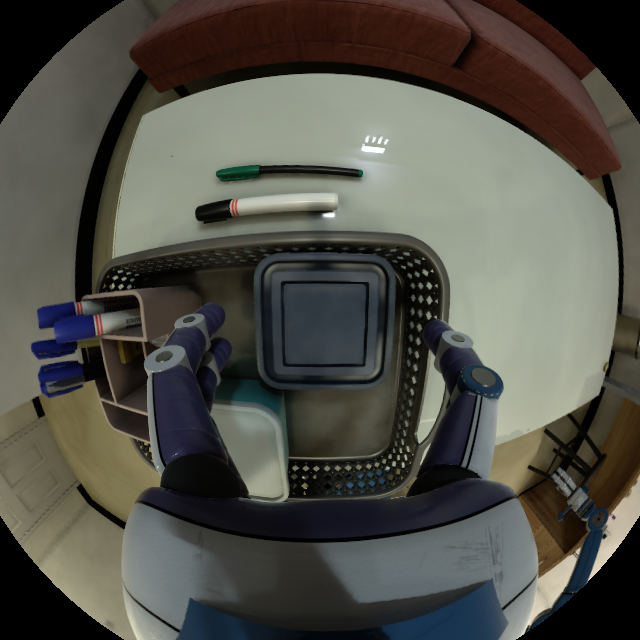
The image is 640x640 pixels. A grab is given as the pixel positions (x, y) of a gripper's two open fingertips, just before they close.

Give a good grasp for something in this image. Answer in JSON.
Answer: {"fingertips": [[264, 190], [264, 225]]}

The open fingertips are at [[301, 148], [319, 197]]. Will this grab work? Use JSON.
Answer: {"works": false, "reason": "blocked"}

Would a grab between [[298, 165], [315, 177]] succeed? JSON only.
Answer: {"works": false, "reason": "slips"}

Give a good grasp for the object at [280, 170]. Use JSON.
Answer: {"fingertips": [[285, 184], [288, 159]]}

